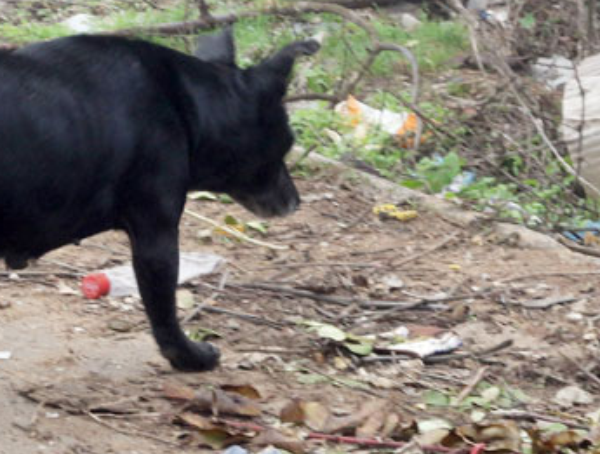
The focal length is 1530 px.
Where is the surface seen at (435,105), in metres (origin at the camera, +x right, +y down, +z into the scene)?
(0.72, -0.65, 8.10)

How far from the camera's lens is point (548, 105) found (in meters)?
7.74

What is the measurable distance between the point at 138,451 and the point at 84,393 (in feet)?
1.42

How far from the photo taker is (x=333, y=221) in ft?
22.5

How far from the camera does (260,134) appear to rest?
207 inches

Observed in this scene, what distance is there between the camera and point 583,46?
8.17m

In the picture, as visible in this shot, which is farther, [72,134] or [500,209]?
[500,209]

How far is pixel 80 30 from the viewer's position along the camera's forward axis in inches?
351

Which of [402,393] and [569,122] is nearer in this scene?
[402,393]

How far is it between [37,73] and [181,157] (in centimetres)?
64

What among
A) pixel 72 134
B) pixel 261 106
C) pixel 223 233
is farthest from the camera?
pixel 223 233

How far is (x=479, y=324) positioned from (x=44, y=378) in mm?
1650

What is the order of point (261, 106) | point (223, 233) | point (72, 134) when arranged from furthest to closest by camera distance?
point (223, 233) > point (261, 106) > point (72, 134)

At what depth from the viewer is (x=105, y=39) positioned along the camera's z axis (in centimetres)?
474

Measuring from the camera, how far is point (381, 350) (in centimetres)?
530

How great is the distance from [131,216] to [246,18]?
14.5 feet

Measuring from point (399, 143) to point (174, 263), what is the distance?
3.08 m

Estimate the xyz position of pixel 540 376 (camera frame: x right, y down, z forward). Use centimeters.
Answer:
(81, 50, 514)

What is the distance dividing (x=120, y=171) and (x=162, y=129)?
0.22 m

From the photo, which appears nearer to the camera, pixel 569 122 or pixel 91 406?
pixel 91 406

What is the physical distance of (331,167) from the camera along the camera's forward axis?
7.35 metres

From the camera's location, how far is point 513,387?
5.07 metres

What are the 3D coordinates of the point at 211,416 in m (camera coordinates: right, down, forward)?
(-0.26, 0.56, 4.55)
